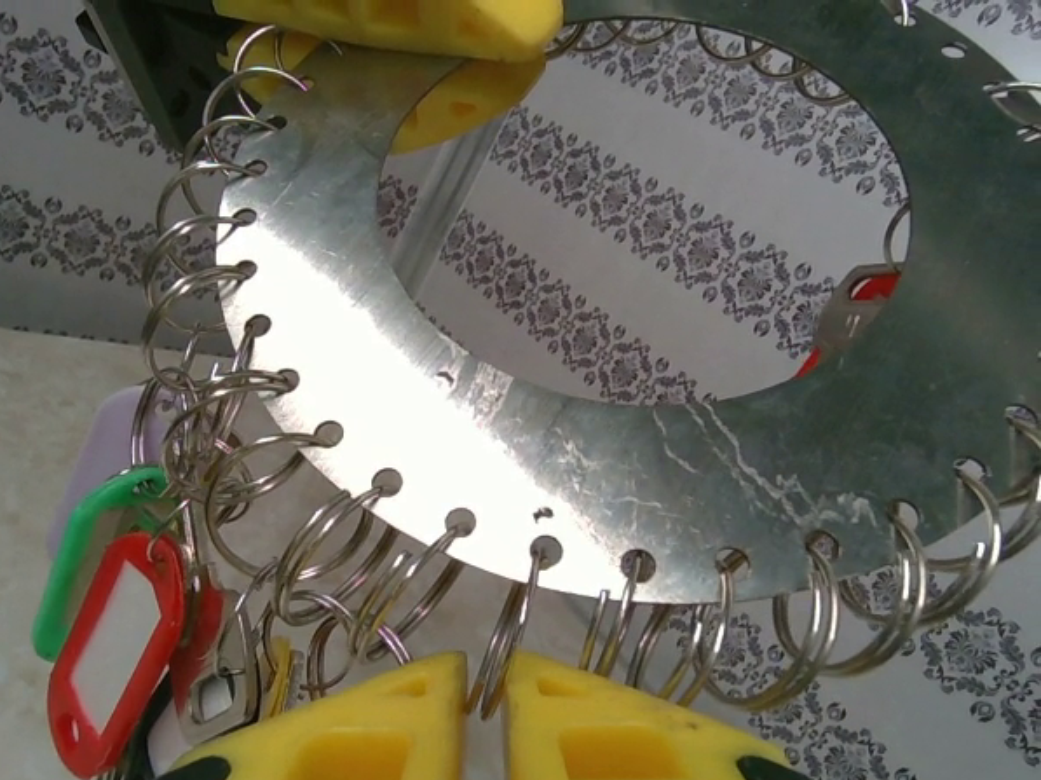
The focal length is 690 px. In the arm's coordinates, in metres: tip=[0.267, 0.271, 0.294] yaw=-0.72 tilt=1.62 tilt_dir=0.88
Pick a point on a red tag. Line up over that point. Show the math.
Red tag: at (108, 670)
Where the gripper would land: (488, 685)
Offset right in the picture ≈ -0.050 m
Offset up in the picture ≈ 0.016 m
Picture right, in the arm's axes = (cos(yaw), sin(yaw)) = (cos(-0.72), sin(-0.72)) = (0.752, -0.659)
Picture up, in the arm's axes = (-sin(yaw), cos(yaw)) = (0.659, 0.752)
Move = offset right × picture right + offset up × picture up = -0.050 × (0.752, -0.659) + 0.016 × (0.659, 0.752) = (-0.027, 0.045) m
Goal = tip + move = (0.267, 0.271) + (-0.027, 0.045) = (0.240, 0.316) m
Distance to move = √((-0.027)² + 0.045²) = 0.052 m
Lined up before moving (within 0.02 m)? 0.052 ≥ 0.02, so no
